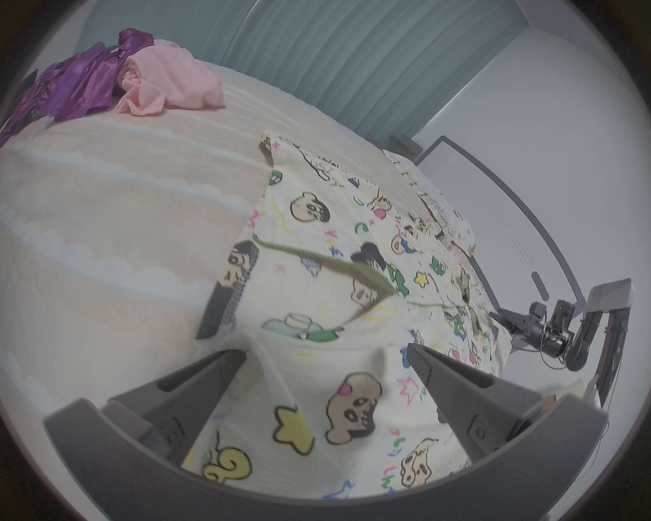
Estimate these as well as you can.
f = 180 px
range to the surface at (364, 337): 11.4 cm.
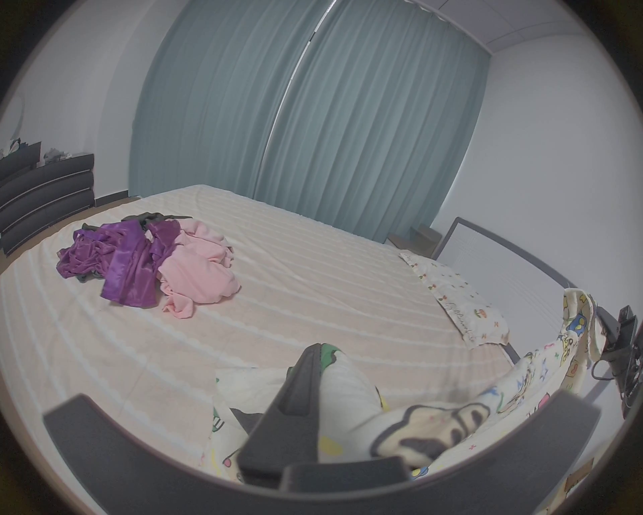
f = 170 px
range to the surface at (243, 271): 46.5 cm.
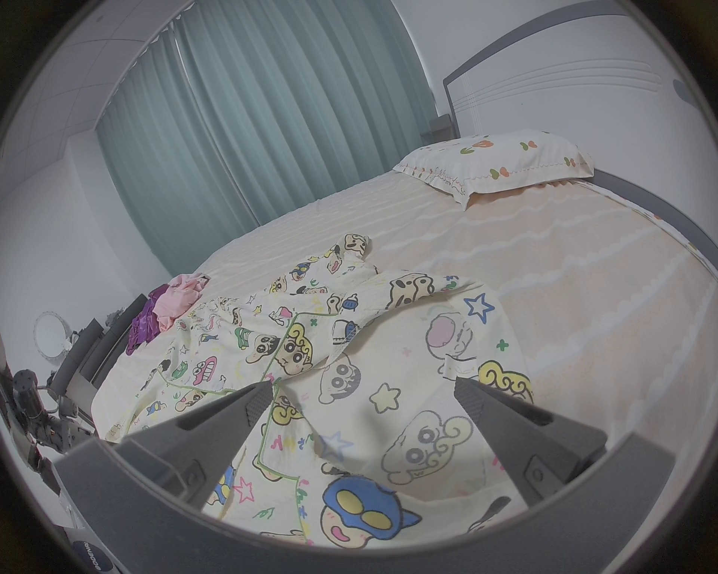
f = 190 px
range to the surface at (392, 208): 45.2 cm.
